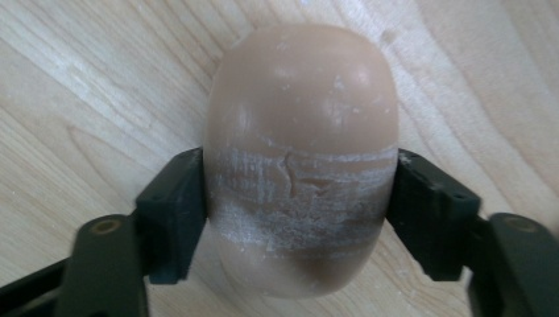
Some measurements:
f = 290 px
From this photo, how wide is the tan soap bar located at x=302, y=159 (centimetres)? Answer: 5.4 cm
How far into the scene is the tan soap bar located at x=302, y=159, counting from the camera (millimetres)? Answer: 70 mm
